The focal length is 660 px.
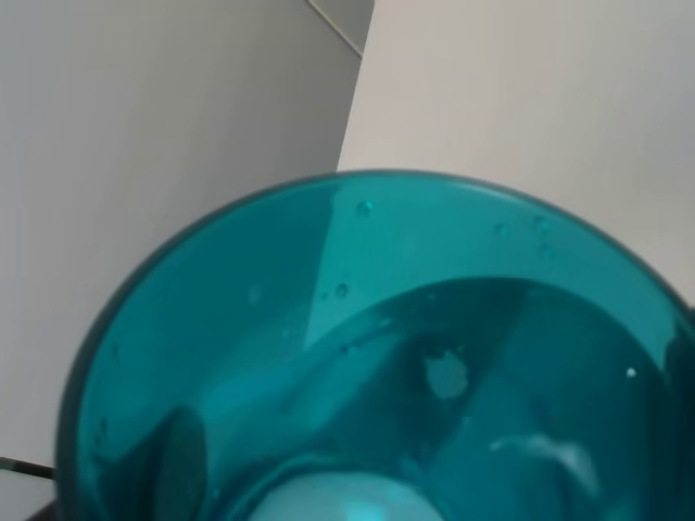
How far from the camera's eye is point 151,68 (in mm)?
382

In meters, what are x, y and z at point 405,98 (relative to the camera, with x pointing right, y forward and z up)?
(0.034, 0.379, 0.091)

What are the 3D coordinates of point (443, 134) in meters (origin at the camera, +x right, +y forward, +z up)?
(0.052, 0.354, 0.066)

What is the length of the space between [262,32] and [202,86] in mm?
60

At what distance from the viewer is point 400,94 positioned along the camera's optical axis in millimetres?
382

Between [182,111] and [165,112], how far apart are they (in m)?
0.012

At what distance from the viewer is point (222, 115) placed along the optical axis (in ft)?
1.387

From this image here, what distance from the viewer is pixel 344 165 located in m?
0.380

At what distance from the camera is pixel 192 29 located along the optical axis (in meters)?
0.397

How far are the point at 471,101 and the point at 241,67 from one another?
0.519 ft

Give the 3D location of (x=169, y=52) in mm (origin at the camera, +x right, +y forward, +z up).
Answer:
(-103, 389, 120)

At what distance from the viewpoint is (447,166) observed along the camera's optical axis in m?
0.343

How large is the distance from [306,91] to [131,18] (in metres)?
0.138

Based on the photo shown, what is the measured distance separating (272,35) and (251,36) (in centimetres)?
1.8

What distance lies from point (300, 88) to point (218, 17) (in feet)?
0.258

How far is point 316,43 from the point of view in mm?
470

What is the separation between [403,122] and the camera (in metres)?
0.373

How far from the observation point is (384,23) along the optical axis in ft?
1.339
